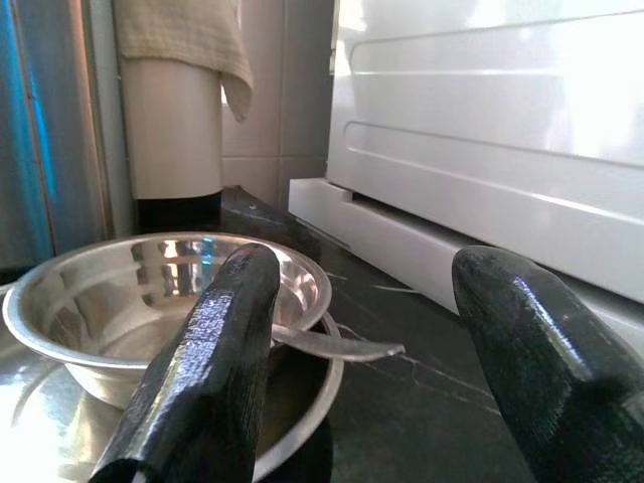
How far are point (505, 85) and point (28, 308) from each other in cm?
32.0

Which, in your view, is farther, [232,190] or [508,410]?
[232,190]

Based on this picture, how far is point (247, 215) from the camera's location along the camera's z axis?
19.78 inches

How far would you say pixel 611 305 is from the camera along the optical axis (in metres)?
0.251

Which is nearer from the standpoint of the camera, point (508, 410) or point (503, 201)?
point (508, 410)

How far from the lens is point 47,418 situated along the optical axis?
17.9cm

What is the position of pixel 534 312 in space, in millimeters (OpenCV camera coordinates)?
(37, 13, 68)

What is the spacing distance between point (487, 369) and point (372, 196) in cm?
37.0

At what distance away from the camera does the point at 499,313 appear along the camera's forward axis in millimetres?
77

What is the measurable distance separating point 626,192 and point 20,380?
343 mm

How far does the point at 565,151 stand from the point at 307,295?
19.4 centimetres

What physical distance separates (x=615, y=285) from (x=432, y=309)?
117 mm

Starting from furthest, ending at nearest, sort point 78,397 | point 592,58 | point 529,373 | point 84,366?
point 592,58 > point 78,397 > point 84,366 > point 529,373

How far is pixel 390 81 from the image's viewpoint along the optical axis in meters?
0.395

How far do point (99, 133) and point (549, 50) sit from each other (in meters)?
0.316

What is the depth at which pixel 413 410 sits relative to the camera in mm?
205

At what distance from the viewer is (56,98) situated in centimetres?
27.2

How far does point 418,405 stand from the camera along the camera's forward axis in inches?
8.22

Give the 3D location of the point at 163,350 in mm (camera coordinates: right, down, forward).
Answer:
(-25, 18, 64)

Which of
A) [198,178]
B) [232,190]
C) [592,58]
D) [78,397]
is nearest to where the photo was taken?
[78,397]

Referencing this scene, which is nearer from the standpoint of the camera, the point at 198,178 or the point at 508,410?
the point at 508,410

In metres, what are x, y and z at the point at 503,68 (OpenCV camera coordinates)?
(0.136, -0.122, 0.290)

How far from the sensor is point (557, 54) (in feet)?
0.845
